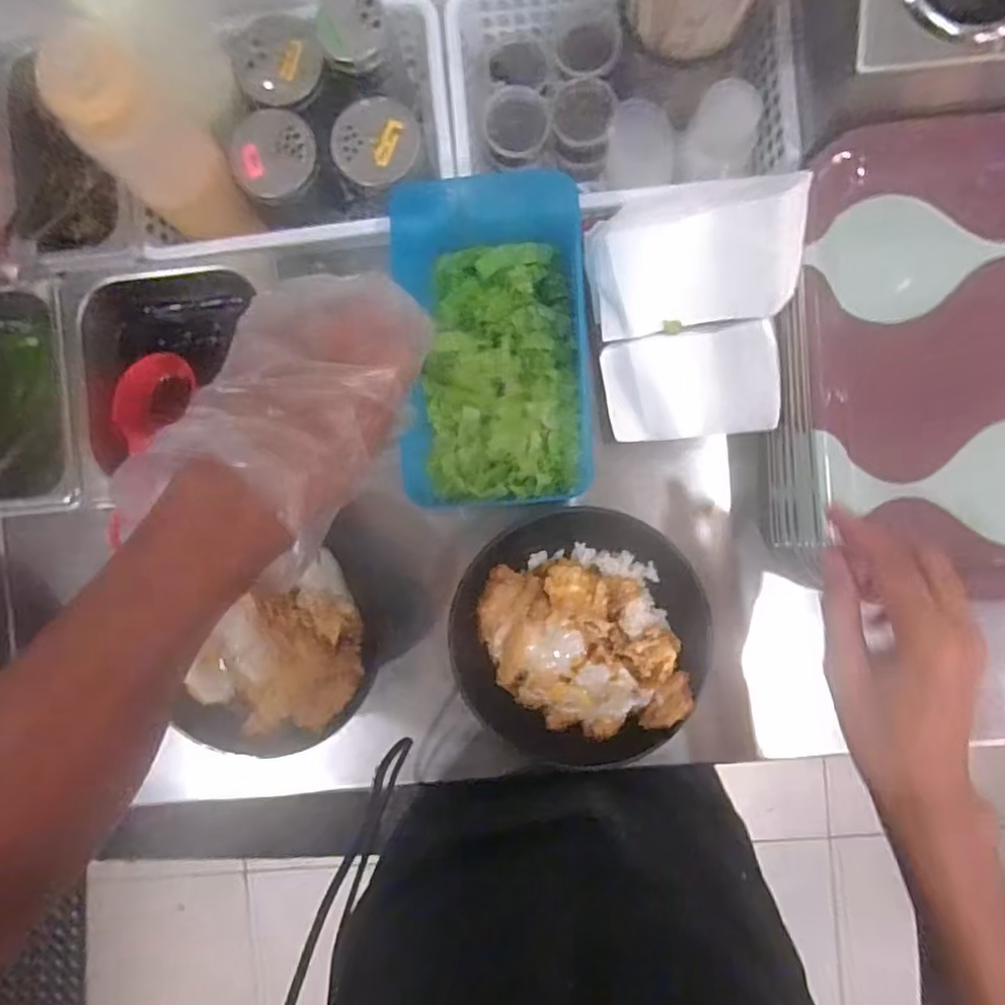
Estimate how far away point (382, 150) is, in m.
0.462
